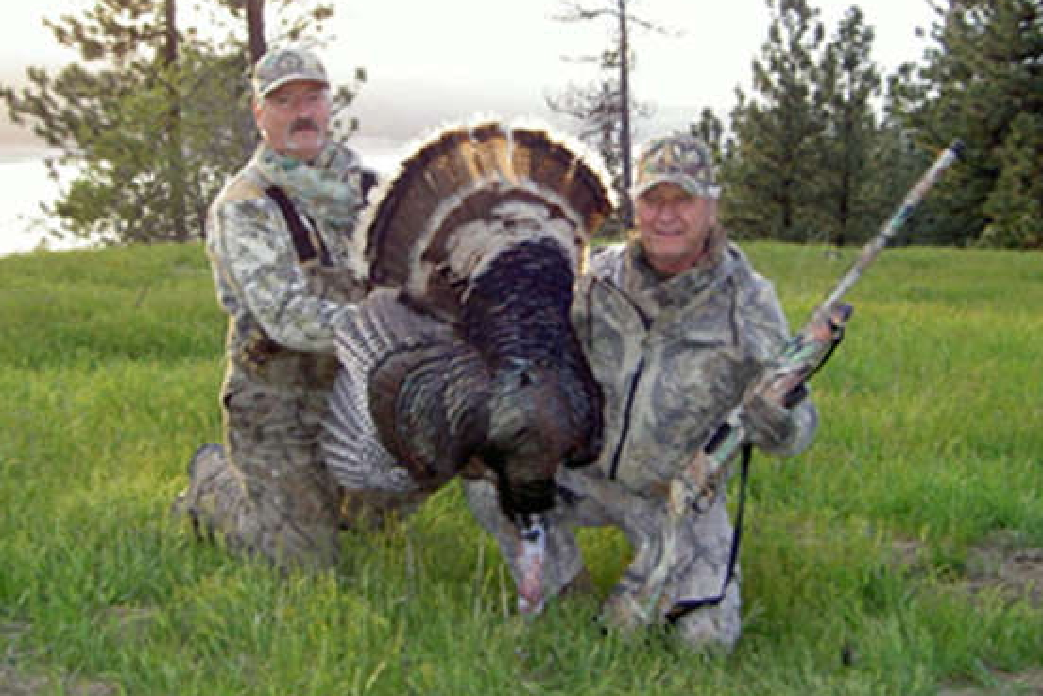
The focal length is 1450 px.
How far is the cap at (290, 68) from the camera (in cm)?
338.0
